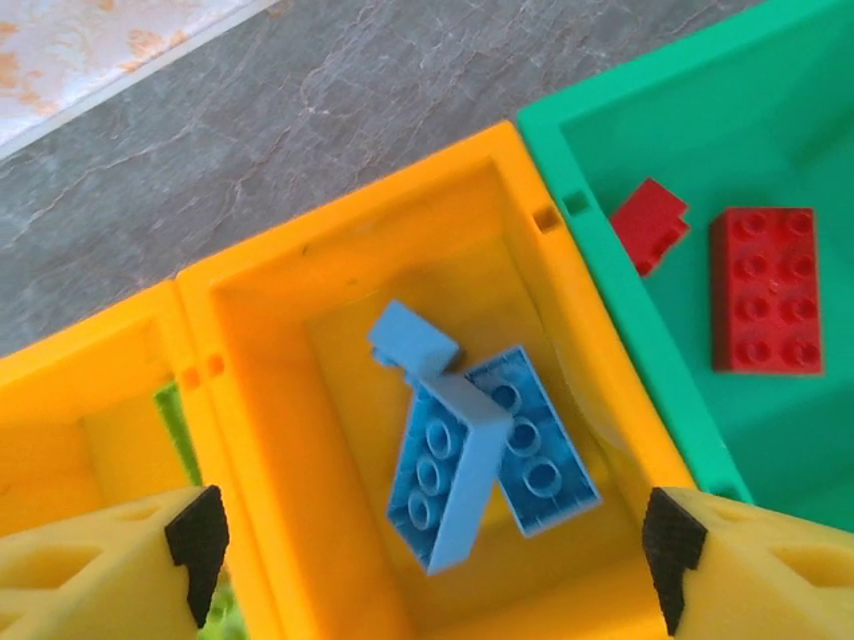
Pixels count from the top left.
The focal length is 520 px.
**Question:** Toward which side edge of the image should the green bin at pixel (621, 327) be moved to line up with the gripper?
[A] left
[B] right
**Answer:** A

**Question:** Which side of the image would the light blue brick at pixel (447, 467) move toward on its way to the green bin at pixel (621, 327), the left or the right?
[A] left
[B] right
**Answer:** B

**Question:** would the gripper's fingertips end up beyond the light blue brick at pixel (447, 467) after going 5 cm forward?
[A] Yes
[B] No
**Answer:** B

**Question:** Which way, up or down in the image, would the light blue brick at pixel (447, 467) have to slide to end up at the green bin at pixel (621, 327)?
[A] down
[B] up
**Answer:** B

